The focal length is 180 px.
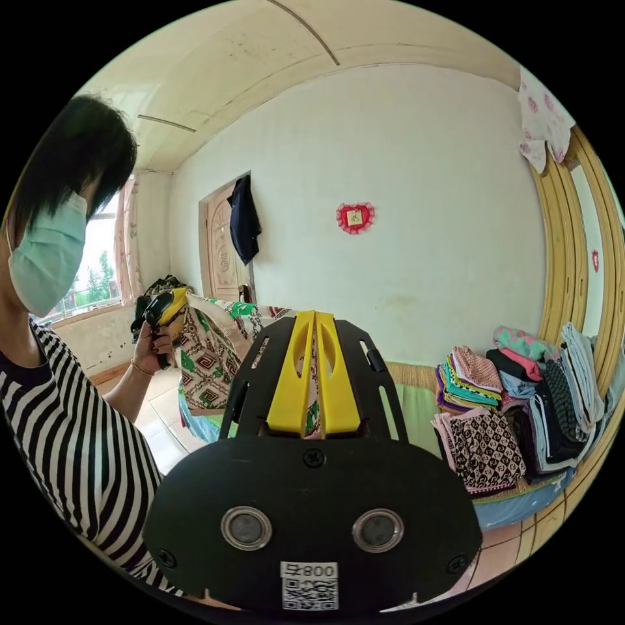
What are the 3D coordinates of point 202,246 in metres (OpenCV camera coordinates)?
(-1.647, -1.031, 2.241)

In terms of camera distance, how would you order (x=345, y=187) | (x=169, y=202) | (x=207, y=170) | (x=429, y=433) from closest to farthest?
(x=429, y=433), (x=345, y=187), (x=207, y=170), (x=169, y=202)

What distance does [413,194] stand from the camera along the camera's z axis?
1.05 metres

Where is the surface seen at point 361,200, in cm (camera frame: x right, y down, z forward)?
(35.9, -91.9, 123.7)

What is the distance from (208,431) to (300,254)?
5.194 ft

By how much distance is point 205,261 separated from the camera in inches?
91.28

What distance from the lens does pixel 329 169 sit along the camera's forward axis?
4.142 feet

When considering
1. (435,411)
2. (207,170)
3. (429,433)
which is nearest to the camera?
(429,433)

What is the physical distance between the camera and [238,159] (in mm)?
1606

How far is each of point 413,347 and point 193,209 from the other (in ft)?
10.92

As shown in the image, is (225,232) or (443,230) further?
(225,232)

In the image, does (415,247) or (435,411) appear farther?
(415,247)

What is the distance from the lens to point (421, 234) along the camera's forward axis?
1.10 meters

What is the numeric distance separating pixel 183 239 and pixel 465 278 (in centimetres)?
363.7

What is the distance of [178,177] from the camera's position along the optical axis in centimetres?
221.2

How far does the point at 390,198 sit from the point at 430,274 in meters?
0.64

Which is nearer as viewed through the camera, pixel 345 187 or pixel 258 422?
pixel 258 422

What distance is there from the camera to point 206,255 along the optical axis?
230.8cm

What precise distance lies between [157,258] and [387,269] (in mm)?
3737

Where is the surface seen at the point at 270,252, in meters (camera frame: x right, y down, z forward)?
(-0.445, -0.639, 1.714)

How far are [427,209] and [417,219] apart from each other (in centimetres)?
11.2

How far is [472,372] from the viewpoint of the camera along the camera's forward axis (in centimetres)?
80.2

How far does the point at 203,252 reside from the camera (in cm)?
227.3
